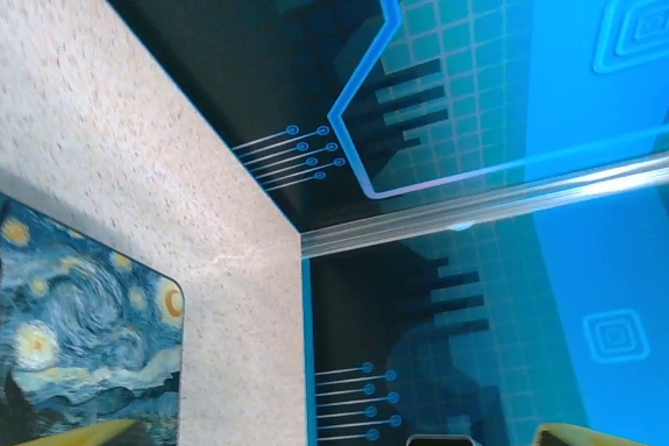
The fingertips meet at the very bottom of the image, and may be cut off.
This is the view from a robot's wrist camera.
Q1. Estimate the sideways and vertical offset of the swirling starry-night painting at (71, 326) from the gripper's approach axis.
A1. Left: 139 millimeters, down: 56 millimeters

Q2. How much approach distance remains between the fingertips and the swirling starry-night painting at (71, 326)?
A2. 128 millimeters

